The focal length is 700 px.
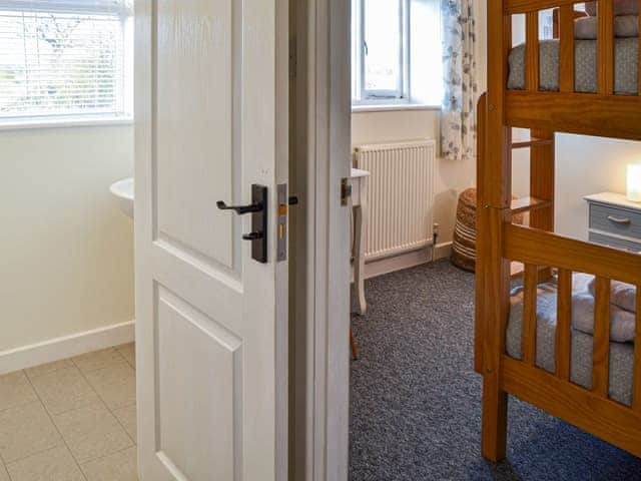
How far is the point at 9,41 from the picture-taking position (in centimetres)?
294

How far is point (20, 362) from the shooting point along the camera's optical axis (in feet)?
10.0

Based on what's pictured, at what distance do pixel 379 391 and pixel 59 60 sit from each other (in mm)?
2002

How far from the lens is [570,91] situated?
1937 millimetres

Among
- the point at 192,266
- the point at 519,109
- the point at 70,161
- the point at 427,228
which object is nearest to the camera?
the point at 192,266

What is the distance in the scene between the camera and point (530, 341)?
2.19 meters

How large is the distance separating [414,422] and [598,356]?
852 mm

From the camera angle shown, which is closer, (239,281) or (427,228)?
(239,281)

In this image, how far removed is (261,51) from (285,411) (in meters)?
0.75

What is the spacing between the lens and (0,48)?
9.60 ft

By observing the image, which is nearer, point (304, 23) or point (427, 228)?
point (304, 23)

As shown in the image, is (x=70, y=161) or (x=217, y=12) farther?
(x=70, y=161)

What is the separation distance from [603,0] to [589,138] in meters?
2.89

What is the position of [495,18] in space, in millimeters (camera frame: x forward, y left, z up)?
(2100, -527, 669)

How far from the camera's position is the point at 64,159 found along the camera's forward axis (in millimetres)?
3070

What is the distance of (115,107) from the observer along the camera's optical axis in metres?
3.28

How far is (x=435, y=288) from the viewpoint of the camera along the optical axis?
427 centimetres

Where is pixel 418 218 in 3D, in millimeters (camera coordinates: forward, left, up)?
(4617, -647, 143)

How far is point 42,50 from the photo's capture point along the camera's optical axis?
9.95 ft

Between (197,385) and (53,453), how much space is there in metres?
0.94

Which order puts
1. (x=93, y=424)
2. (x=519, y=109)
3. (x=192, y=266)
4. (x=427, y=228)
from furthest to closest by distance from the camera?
(x=427, y=228)
(x=93, y=424)
(x=519, y=109)
(x=192, y=266)

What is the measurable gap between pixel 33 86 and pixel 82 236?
69cm

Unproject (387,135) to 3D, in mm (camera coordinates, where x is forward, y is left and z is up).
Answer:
(4395, -420, 660)
